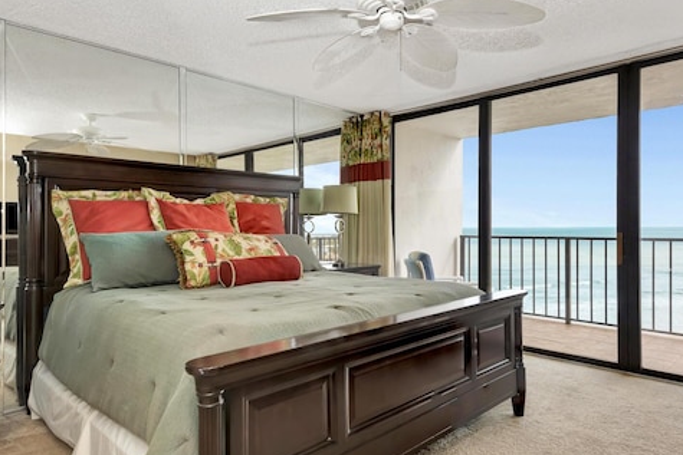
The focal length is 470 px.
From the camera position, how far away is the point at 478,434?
2.40 metres

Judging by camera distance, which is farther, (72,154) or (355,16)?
(72,154)

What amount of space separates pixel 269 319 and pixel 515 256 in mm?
4914

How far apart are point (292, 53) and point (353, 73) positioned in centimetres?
62

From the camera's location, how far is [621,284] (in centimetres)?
353

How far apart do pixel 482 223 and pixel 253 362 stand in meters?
3.47

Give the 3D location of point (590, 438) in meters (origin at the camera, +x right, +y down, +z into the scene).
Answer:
(1.30, 1.10, 2.34)

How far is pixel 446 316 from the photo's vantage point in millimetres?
2117

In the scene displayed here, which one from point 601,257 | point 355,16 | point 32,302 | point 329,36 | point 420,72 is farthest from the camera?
point 601,257

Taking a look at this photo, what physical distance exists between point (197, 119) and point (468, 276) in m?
4.15

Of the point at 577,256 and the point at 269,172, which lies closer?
the point at 269,172

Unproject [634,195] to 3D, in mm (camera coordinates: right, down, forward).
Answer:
(2226, -236, 3492)

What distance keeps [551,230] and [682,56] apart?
2540 millimetres

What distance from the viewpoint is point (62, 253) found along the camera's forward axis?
2872 millimetres

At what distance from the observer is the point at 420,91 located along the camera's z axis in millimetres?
4435

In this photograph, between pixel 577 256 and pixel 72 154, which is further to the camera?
pixel 577 256

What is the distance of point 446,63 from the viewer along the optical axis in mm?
2800

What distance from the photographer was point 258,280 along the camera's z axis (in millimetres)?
2700

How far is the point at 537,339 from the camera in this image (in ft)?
14.7

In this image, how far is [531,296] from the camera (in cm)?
564

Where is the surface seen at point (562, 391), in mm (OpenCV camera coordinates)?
(1515, 1122, 3090)

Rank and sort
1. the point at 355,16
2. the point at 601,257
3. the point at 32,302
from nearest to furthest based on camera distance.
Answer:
the point at 355,16 → the point at 32,302 → the point at 601,257

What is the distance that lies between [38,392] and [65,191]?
118cm
